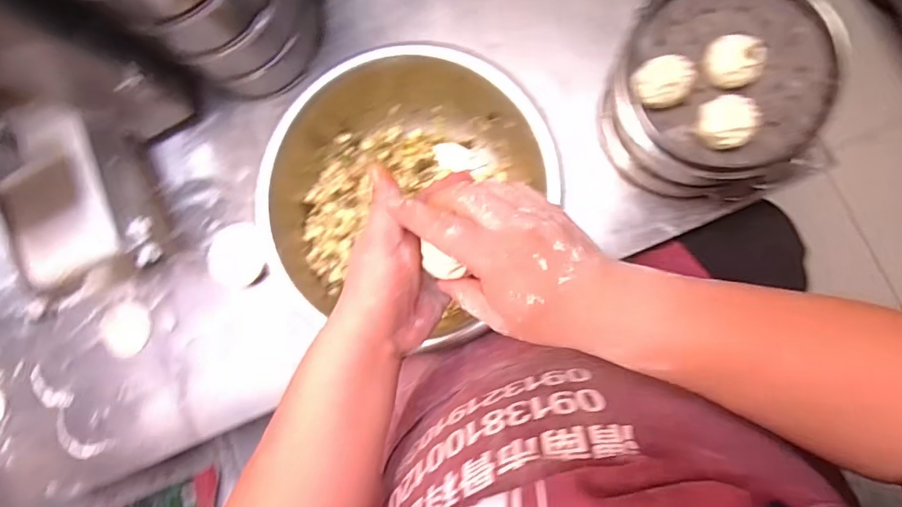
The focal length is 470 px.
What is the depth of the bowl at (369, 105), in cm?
53.9
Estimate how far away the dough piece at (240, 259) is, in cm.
63.0
